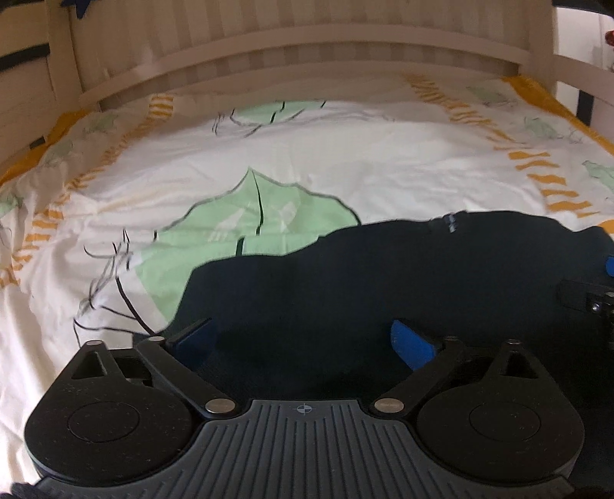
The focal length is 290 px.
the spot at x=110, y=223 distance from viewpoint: 328 mm
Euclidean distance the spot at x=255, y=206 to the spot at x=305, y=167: 93 mm
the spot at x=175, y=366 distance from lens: 77 mm
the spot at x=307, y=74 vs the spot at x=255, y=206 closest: The spot at x=255, y=206
